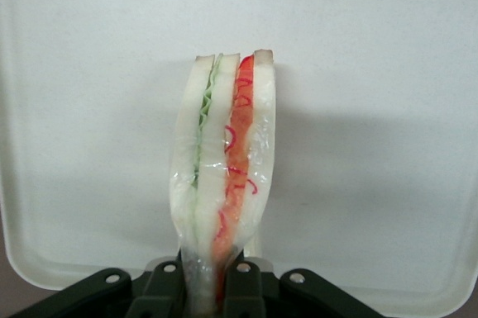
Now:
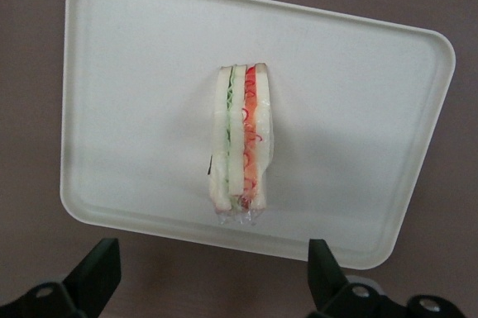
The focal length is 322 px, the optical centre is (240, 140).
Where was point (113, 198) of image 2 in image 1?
[83, 251]
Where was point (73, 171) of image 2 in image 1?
[22, 221]
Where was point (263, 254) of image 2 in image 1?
hidden
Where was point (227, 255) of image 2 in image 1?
hidden
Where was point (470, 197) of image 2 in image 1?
out of view
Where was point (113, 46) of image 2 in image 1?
[55, 42]
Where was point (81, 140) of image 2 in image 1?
[28, 178]
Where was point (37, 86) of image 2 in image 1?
out of view
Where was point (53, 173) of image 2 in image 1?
out of view
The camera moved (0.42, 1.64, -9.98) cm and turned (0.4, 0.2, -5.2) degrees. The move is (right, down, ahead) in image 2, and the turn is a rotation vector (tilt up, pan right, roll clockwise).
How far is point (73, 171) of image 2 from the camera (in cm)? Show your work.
Match in image 1: (22, 221)
Lens distortion: small
Corrected for the turn = (22, 221) rotated by (-0.4, -0.2, 5.2) degrees = (13, 203)
Shift in x = 13 - 73 = -60 px
Pixels from centre = 13 - 240 = -227 px
Depth = (focal length × move right - pixels from centre × move ahead) / shift = (322 × 0.42 - (-227) × (-9.98)) / (-60) = (135.24 - 2265.46) / (-60) = -2130.22 / (-60) = 35.5 cm
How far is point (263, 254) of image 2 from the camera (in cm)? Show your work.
Match in image 1: hidden, so can't triangulate
Depth ≈ 37.6 cm
